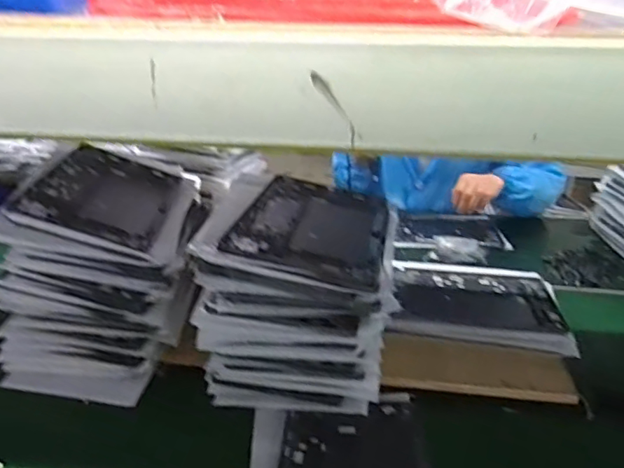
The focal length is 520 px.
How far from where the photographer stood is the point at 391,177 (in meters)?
1.32

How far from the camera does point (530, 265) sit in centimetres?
103.7

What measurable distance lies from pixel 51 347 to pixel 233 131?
0.56 metres

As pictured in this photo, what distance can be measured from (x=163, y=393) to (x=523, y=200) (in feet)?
2.75

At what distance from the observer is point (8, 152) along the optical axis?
3.553 ft

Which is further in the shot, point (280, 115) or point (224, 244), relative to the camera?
point (224, 244)

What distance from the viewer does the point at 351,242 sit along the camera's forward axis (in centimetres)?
60.3

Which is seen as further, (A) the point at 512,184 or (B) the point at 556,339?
(A) the point at 512,184

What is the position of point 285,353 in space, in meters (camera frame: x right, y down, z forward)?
(-0.031, 0.138, 0.599)

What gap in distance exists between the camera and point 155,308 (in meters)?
0.66

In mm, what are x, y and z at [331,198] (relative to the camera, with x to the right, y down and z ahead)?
(27, -49, 722)

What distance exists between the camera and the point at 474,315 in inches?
30.06

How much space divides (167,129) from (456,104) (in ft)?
0.47

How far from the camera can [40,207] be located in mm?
640

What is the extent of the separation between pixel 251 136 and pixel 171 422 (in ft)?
2.67

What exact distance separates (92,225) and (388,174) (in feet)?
2.73

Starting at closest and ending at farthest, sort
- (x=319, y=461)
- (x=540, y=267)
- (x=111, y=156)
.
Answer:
1. (x=319, y=461)
2. (x=111, y=156)
3. (x=540, y=267)

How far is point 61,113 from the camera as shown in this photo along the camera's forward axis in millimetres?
271

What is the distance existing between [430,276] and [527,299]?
0.16 m

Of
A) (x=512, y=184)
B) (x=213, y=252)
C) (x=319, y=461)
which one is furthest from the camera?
(x=512, y=184)

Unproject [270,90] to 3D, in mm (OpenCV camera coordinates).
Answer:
(-20, -68, 246)

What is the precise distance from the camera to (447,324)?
0.75 metres

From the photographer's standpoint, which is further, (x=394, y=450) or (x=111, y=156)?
(x=111, y=156)
